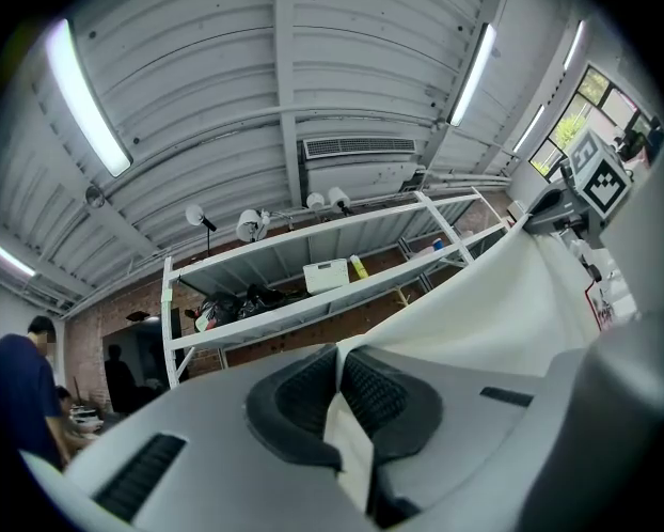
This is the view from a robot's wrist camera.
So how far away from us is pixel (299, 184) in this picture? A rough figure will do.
1.5m.

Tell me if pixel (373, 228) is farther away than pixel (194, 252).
No.

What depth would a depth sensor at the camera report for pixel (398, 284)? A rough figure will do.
1.4m.

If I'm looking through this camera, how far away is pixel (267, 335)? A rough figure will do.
1.2m.

